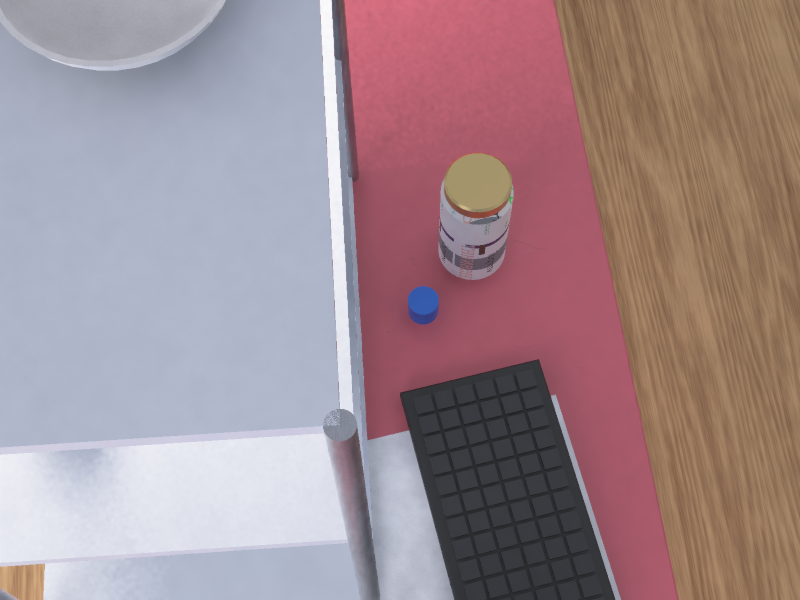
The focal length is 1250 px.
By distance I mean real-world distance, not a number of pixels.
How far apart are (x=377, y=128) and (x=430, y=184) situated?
0.083 meters

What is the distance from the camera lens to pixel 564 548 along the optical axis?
1056 mm

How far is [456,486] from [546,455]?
8.3 cm

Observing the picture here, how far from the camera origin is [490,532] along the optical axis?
1.062 metres

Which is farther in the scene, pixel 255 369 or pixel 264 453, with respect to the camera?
pixel 264 453

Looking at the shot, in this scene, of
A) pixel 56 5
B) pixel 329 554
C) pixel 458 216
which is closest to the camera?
pixel 56 5

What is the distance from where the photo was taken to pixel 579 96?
7.040 feet

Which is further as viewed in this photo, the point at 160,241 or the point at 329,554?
the point at 329,554

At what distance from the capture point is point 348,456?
0.511 metres

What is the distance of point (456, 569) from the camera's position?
1.053 meters

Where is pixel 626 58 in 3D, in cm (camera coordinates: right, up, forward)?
(39.5, 42.1, 217.6)

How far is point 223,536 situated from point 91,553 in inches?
2.80

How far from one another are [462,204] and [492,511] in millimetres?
264

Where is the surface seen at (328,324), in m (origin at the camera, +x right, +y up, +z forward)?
(-0.029, -0.010, 0.511)

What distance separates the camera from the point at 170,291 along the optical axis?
0.517 m

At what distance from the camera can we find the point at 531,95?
125.9cm

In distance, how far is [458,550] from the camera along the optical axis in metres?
1.057

